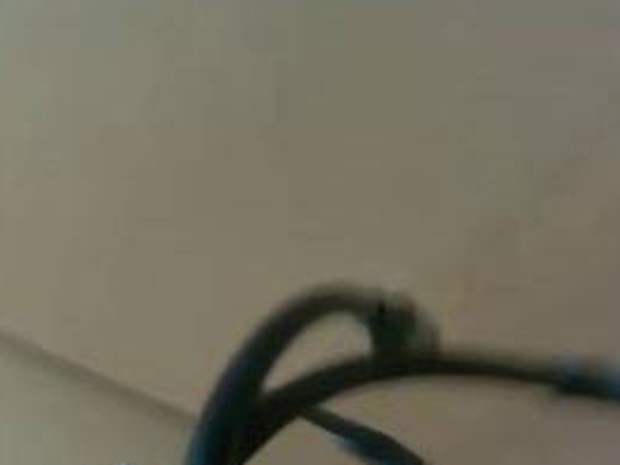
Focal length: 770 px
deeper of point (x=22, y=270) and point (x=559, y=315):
Point (x=22, y=270).
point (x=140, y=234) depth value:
732mm.
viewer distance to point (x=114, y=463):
1001mm.
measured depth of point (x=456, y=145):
576mm.
